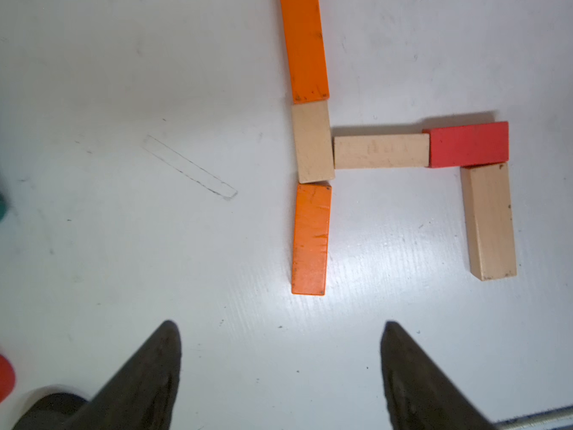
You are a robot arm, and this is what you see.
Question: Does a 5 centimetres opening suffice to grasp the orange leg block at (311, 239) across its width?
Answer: Yes

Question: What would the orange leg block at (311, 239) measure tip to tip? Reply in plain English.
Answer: The estimated length of the orange leg block at (311, 239) is 8.9 centimetres.

